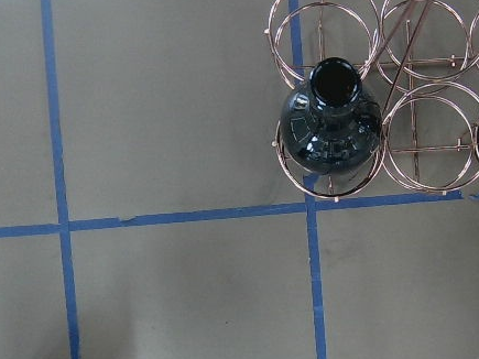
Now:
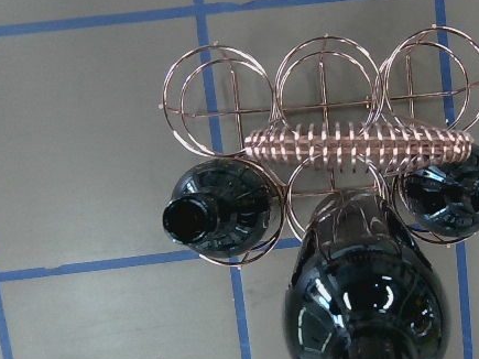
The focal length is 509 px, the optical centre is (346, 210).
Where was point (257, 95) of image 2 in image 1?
[343, 51]
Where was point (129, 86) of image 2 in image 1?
[217, 38]
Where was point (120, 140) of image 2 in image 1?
[205, 91]
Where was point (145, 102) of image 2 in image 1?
[233, 54]
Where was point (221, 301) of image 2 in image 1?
[296, 260]
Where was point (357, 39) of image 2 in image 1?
out of view
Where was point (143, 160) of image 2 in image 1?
[226, 111]
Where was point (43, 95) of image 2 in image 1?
[132, 43]
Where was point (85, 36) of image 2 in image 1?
out of view
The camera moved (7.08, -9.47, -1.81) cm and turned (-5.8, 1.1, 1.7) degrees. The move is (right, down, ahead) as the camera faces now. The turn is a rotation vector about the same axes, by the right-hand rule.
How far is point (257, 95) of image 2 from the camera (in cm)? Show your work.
Match in image 1: (343, 51)
Lens distortion: small
Corrected for the turn = (343, 51) rotated by (5.8, -1.1, -1.7) degrees = (327, -7)
Disparity in y = -7 - 95 = -102 px
Pixels from centre = -7 - 210 = -217 px
Depth = (focal length × move down - pixels from centre × move ahead) / disparity = (509 × (-9.47) - (-217) × (-1.81)) / (-102) = (-4820.23 - 392.77) / (-102) = -5213 / (-102) = 51.1 cm
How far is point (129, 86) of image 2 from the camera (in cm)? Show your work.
Match in image 1: (217, 38)
Lens distortion: small
Corrected for the turn = (217, 38) rotated by (5.8, -1.1, -1.7) degrees = (195, -18)
Disparity in y = -18 - 86 = -104 px
Pixels from centre = -18 - 210 = -228 px
Depth = (focal length × move down - pixels from centre × move ahead) / disparity = (509 × (-9.47) - (-228) × (-1.81)) / (-104) = (-4820.23 - 412.68) / (-104) = -5232.91 / (-104) = 50.3 cm
